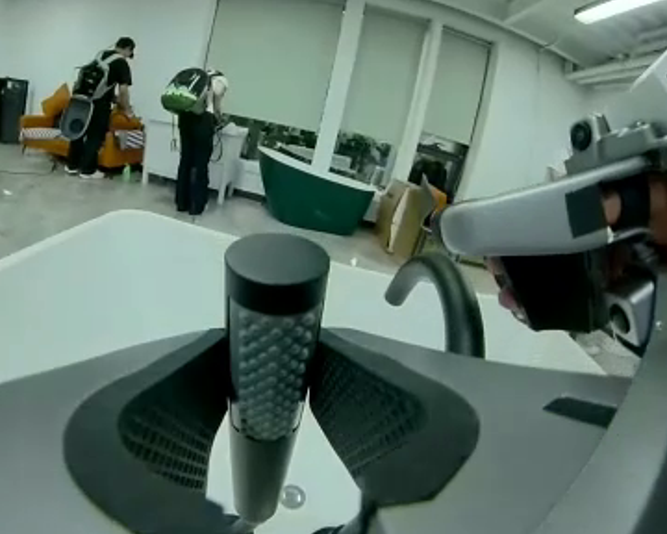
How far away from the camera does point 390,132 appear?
3.046 metres

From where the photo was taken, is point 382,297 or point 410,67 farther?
point 410,67

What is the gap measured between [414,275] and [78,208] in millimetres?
2437

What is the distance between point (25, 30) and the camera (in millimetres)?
1541

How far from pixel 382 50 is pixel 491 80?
4.457 ft

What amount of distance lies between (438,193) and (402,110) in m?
1.449

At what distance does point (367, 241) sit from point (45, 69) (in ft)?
16.714

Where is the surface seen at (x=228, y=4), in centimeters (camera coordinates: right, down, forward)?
(-106.3, -297.0, 213.5)

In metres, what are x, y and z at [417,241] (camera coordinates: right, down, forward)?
(0.758, -0.206, 2.559)

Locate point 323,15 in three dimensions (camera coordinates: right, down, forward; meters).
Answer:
(0.036, -2.738, 2.339)

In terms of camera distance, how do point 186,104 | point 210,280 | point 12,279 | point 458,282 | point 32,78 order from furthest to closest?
point 32,78 → point 186,104 → point 210,280 → point 12,279 → point 458,282

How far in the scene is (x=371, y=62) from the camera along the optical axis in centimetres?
265.2

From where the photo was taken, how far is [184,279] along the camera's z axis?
79.5 centimetres

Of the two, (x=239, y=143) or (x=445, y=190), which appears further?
(x=445, y=190)

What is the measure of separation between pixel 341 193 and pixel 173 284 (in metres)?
1.955

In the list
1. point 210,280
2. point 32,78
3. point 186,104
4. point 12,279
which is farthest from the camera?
point 32,78

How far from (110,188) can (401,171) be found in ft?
10.324

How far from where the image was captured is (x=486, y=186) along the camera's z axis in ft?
10.700

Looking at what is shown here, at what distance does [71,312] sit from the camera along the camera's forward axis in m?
0.518

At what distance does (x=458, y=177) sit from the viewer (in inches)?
132.66

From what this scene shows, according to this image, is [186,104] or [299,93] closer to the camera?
[186,104]

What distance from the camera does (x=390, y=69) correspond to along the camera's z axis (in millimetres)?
2708

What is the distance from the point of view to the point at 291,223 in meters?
2.615
